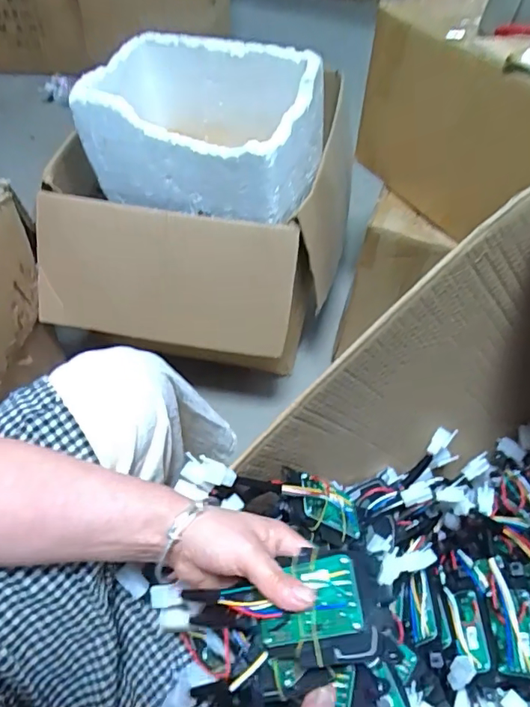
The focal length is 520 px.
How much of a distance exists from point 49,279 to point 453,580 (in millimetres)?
739

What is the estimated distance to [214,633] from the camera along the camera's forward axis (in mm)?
459

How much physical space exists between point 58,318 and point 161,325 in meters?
0.173

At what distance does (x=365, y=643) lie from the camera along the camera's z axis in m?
0.344

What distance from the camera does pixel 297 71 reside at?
0.795 metres

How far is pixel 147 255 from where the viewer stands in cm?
83.6

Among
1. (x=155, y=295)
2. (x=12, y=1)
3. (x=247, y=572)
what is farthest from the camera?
(x=12, y=1)

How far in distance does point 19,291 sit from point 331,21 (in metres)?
2.085

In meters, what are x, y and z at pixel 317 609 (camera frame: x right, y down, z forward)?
(0.036, 0.176, 0.359)

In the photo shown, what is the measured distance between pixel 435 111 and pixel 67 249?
0.603m

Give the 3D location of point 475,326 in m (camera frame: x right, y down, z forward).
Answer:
(0.198, -0.026, 0.490)

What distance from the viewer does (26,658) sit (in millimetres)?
416

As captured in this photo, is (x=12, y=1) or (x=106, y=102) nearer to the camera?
(x=106, y=102)

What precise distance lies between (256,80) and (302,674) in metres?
0.804

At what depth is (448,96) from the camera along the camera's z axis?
0.722 m

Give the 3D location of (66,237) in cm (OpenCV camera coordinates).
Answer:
(-32.0, -18.8, 84.2)

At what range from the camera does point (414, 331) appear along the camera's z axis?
18.43 inches

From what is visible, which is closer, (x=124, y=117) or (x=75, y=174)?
(x=124, y=117)

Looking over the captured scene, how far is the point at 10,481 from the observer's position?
1.189ft

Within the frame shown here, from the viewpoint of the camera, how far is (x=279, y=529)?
0.402 metres

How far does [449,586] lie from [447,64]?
0.662m

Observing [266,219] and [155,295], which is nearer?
[266,219]

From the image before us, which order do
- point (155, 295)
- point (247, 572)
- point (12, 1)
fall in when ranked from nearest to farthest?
1. point (247, 572)
2. point (155, 295)
3. point (12, 1)
